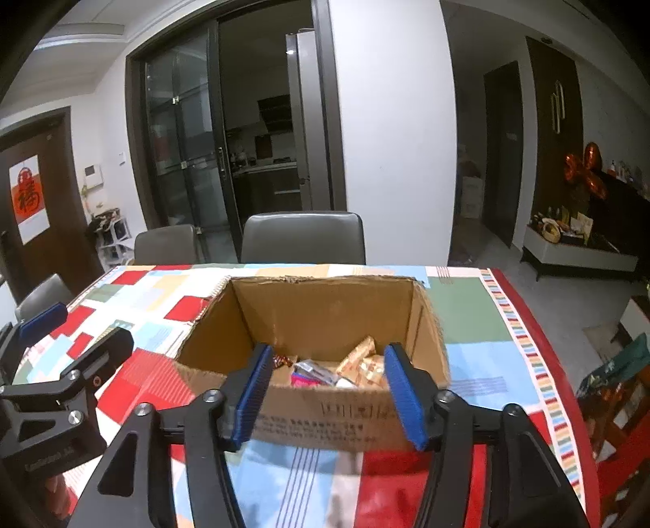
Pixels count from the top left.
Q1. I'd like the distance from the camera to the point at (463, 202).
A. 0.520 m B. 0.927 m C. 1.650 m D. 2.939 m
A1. D

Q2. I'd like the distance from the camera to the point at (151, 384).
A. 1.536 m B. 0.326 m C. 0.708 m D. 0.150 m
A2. B

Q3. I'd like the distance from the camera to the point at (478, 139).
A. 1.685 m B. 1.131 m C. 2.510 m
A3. C

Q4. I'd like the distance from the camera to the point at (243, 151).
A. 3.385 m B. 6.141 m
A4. A

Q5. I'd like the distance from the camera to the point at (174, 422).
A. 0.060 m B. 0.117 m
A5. A

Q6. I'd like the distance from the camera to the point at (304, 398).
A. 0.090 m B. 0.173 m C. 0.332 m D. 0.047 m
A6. B

